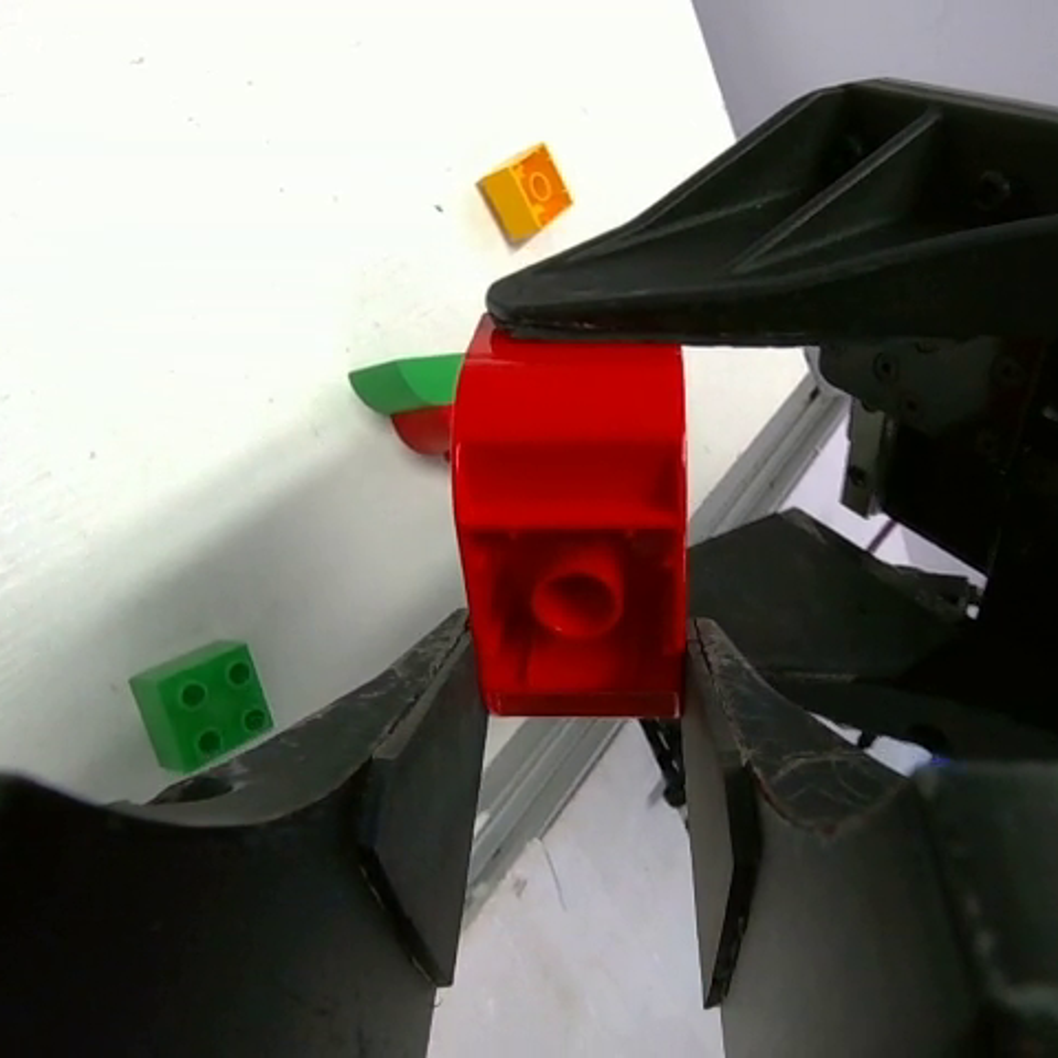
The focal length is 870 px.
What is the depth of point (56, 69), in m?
0.263
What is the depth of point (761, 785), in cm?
7.6
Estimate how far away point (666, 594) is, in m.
0.126
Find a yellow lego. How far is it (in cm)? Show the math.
Pixel: (527, 192)
Opposite edges: (510, 162), (545, 225)
Size in the image = sqrt((545 - 510)^2 + (225 - 162)^2) = 72 px
Physical size: about 3.3 cm
Depth = focal length * physical size / size in the image = 870 * 3.3 / 72 = 39.9 cm
